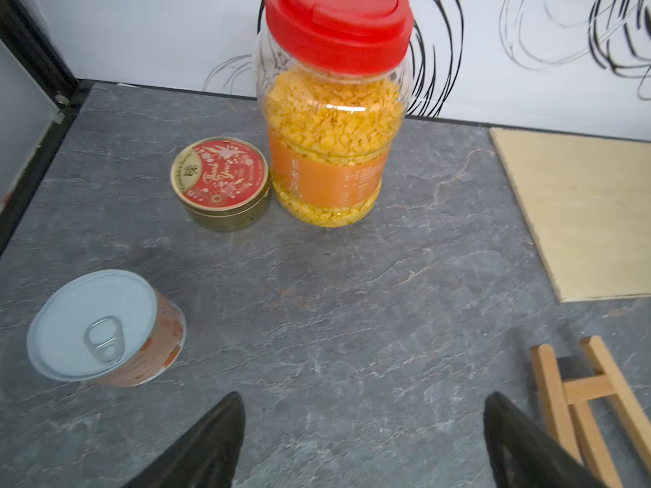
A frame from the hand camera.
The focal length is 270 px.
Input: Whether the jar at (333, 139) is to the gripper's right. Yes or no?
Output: No
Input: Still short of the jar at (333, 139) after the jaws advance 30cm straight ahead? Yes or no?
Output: No
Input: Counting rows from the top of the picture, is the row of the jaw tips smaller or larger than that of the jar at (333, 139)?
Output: Larger
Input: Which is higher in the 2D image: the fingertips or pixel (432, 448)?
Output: The fingertips
